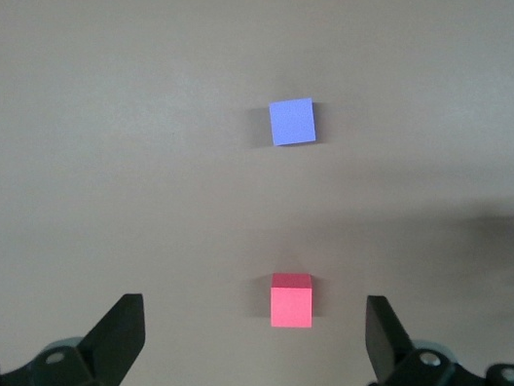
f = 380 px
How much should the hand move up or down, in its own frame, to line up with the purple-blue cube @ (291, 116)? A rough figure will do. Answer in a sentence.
In the tool frame, the up-or-down offset from the tool line to the purple-blue cube @ (291, 116) is 11 cm up.
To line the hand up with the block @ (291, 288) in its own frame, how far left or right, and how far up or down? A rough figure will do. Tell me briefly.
You'd move 3 cm right and 14 cm down.
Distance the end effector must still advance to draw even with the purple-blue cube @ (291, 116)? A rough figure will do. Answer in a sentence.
For the fingertips to be even with the purple-blue cube @ (291, 116), the arm must advance 38 cm.
